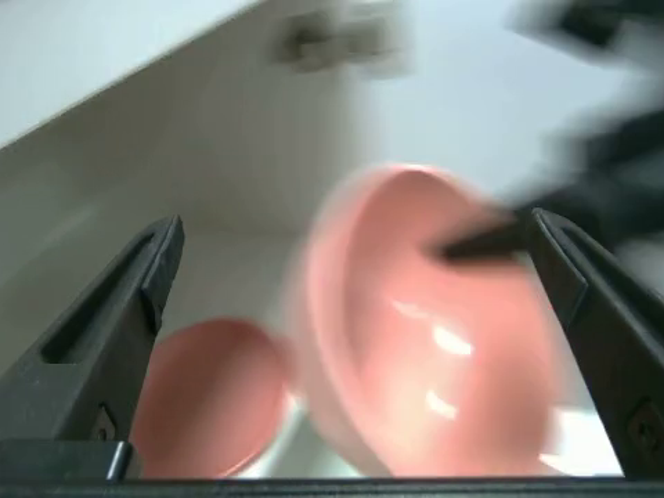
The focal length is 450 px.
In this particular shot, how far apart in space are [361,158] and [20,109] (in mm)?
335

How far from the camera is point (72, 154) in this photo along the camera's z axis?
0.658 meters

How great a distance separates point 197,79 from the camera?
0.481 meters

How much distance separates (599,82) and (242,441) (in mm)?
406

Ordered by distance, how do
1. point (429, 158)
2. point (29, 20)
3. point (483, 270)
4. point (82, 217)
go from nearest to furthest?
point (29, 20)
point (483, 270)
point (429, 158)
point (82, 217)

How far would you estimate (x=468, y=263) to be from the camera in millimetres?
279

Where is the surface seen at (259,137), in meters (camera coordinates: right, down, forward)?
(-0.080, -0.123, 0.498)

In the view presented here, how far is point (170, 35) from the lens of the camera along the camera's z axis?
0.223 meters

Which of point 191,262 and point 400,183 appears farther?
point 191,262

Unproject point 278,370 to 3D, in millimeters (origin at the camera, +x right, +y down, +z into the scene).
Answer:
(-48, 109, 405)

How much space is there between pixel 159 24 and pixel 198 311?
0.349 metres

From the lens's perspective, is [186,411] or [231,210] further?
[231,210]

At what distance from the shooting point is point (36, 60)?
166mm

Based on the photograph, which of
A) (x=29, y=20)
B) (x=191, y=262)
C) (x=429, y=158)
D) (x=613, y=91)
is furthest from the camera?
(x=191, y=262)

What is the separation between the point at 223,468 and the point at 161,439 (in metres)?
0.063

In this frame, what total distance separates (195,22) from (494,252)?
0.681 ft

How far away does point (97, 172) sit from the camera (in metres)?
0.664

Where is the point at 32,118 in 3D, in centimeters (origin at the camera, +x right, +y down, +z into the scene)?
(-11.5, -5.0, 17.0)

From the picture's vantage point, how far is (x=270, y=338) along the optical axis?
431 millimetres

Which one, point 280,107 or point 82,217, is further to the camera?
point 82,217

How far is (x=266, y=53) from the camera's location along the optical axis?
0.426m

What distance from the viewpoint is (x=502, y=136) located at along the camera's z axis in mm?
411

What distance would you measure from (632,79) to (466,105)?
0.125m
